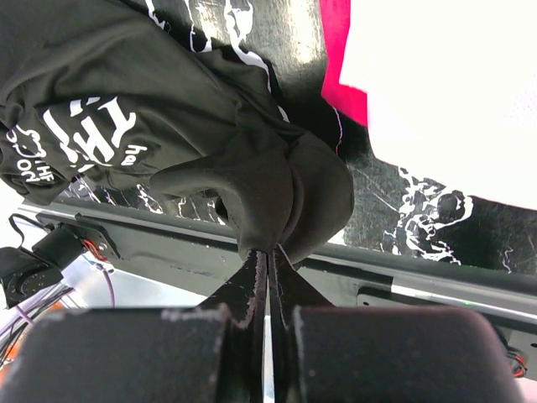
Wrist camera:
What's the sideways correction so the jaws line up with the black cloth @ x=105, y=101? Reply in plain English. Measured left/right from the fingertips, the black cloth @ x=105, y=101 sits 5.6 in to the left.
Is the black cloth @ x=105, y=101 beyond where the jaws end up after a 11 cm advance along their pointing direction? Yes.
